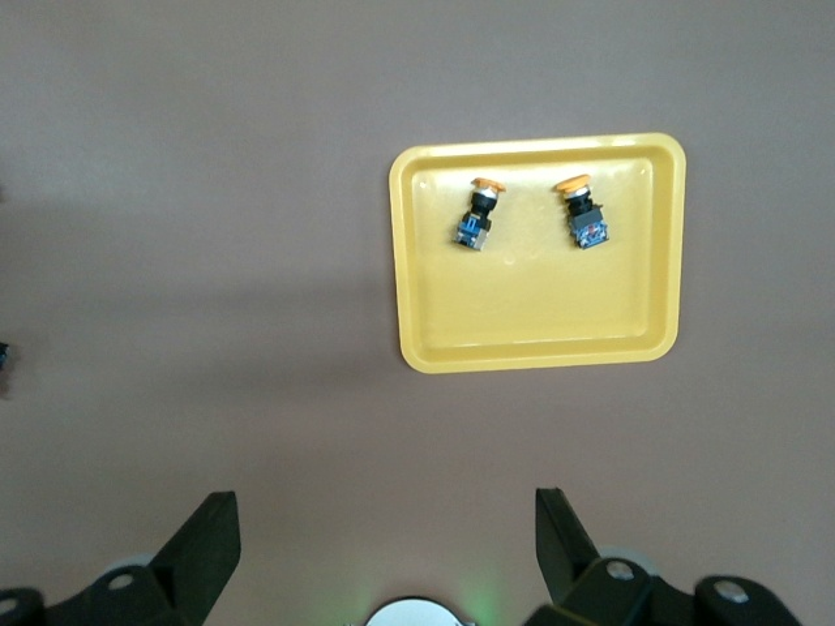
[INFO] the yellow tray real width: 330 mm
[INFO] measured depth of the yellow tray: 618 mm
